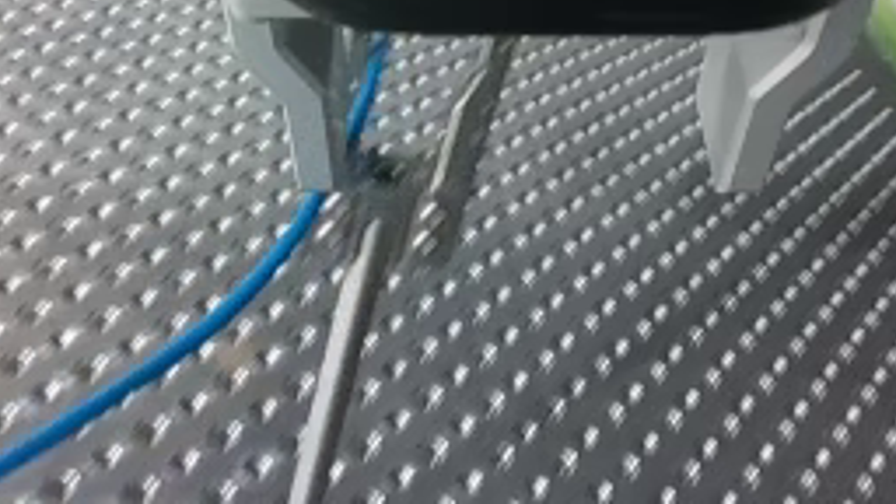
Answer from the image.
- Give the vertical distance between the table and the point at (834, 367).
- Measured up from the table, the point at (834, 367) is at 0.0 centimetres.
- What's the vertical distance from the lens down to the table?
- The camera is 24.3 centimetres above the table.
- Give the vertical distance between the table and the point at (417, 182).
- Measured up from the table, the point at (417, 182) is at 12.3 centimetres.
